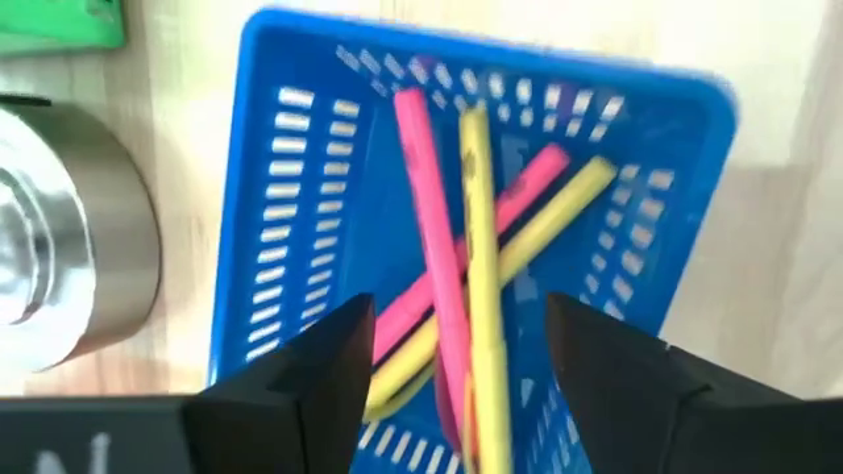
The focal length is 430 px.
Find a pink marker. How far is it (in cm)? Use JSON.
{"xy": [411, 104], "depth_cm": 12.5}
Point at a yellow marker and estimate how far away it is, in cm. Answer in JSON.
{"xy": [476, 149], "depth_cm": 12.9}
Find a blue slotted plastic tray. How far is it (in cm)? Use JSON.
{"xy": [320, 244], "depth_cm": 15.9}
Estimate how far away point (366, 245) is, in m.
0.168
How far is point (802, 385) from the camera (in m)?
0.133
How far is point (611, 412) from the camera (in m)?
0.076
